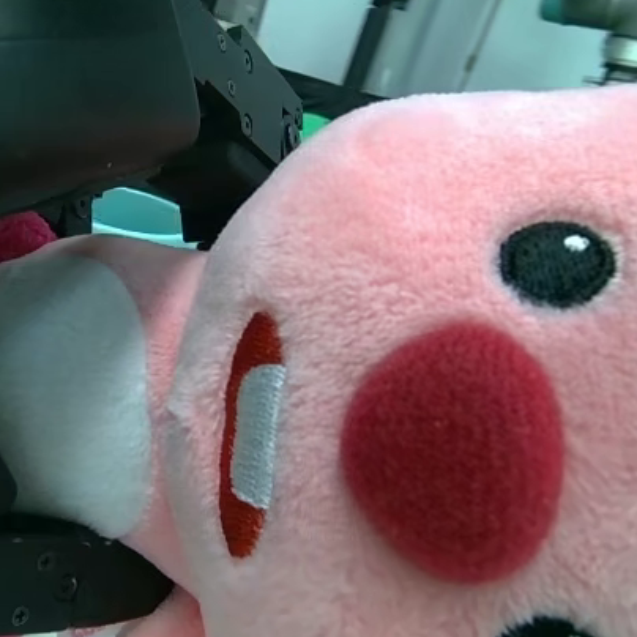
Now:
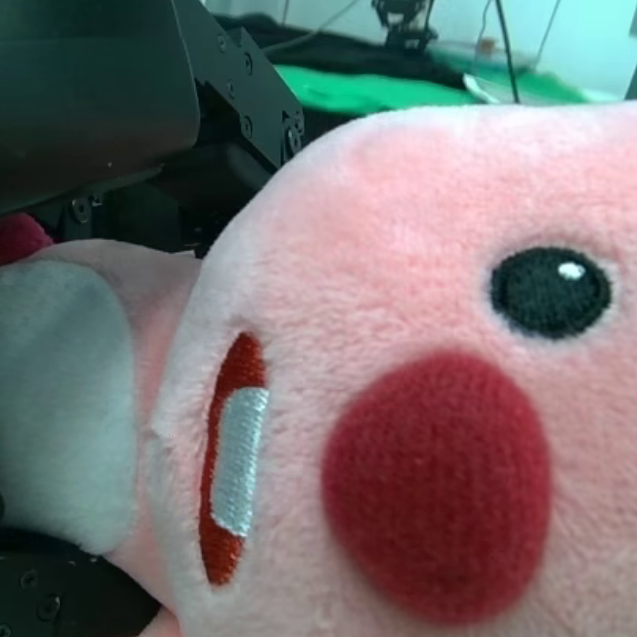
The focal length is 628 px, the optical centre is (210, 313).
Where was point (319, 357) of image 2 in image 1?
moved
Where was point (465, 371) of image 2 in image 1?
moved
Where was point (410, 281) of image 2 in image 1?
moved
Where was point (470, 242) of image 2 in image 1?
moved
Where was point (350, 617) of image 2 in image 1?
moved
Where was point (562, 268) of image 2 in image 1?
moved
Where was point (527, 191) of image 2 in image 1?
moved
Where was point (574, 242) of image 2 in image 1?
moved
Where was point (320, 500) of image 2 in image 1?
moved
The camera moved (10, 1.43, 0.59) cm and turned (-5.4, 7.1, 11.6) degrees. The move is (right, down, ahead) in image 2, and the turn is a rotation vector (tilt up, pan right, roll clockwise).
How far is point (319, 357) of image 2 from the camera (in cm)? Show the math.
In image 1: it moved, so can't triangulate
Estimated depth ≈ 6.7 cm
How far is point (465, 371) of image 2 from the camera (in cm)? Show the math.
In image 1: it moved, so can't triangulate
Estimated depth ≈ 5.9 cm
